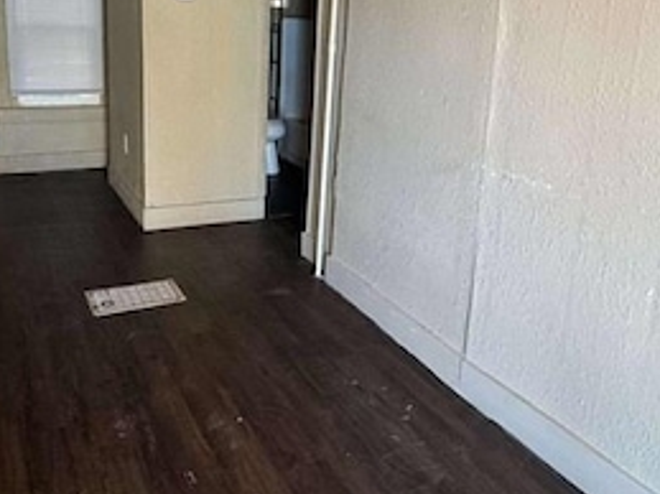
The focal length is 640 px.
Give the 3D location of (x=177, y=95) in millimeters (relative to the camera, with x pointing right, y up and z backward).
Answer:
(-937, 957, -3877)

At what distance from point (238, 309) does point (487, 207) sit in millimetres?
1362

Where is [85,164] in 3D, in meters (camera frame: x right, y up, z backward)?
(-2.02, 0.72, -5.30)

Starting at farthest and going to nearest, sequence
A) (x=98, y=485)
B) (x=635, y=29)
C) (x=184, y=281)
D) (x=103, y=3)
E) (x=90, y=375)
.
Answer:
(x=103, y=3) > (x=184, y=281) > (x=90, y=375) > (x=98, y=485) > (x=635, y=29)

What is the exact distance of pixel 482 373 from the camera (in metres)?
2.41

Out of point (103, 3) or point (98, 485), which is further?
point (103, 3)

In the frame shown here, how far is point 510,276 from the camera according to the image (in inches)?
88.1

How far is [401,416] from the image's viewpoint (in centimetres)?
240

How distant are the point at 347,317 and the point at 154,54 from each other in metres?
1.97

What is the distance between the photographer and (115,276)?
3.40 m

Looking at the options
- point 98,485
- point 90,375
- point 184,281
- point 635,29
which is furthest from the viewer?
point 184,281

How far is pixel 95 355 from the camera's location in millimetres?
2678

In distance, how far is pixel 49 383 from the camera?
248cm

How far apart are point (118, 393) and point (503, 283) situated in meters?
1.44

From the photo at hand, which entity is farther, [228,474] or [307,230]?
[307,230]

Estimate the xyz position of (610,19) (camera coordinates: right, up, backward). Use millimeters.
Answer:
(795, 654, -1736)

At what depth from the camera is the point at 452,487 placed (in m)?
2.08

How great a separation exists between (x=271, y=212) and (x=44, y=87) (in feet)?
6.87

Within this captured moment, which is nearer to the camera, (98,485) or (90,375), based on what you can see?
(98,485)

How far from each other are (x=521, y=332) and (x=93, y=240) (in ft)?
8.64

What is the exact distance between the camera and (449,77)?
2384 millimetres

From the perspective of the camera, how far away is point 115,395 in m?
2.43

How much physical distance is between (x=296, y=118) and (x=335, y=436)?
3582 millimetres
